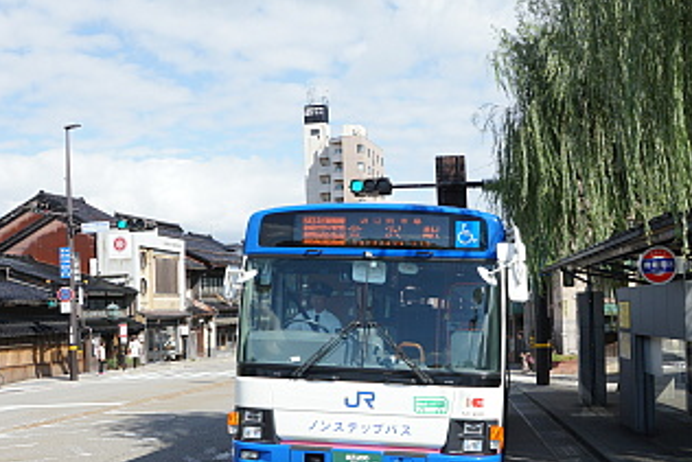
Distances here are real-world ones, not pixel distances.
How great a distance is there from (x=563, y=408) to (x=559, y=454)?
24.5 feet

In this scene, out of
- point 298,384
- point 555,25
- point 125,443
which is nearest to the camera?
point 298,384

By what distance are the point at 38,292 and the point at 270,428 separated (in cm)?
3954

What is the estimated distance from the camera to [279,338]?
9.00m

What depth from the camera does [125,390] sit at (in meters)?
30.4

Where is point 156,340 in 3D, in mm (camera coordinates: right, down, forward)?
(-12189, 7076, 60022)

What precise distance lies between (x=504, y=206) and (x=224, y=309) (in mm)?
53018

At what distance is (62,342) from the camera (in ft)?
158

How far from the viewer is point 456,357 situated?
8.61 metres

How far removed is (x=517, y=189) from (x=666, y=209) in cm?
917

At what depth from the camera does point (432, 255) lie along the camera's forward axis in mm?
9042

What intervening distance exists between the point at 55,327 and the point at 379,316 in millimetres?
39451

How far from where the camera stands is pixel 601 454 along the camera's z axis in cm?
1314

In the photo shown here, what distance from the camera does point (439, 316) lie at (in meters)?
8.78

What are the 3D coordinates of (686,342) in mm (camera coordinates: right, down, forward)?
(4596, 1510, 12517)

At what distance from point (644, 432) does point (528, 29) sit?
10.3m

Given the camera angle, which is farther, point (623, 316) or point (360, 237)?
point (623, 316)

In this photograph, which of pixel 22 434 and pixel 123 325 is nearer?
pixel 22 434

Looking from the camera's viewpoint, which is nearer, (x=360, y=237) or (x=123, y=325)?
(x=360, y=237)

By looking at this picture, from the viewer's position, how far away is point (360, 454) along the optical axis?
854 centimetres

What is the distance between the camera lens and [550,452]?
14.3 meters

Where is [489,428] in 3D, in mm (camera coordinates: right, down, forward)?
(1318, 1812, 8478)

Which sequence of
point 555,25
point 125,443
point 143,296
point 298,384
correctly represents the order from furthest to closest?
point 143,296
point 555,25
point 125,443
point 298,384
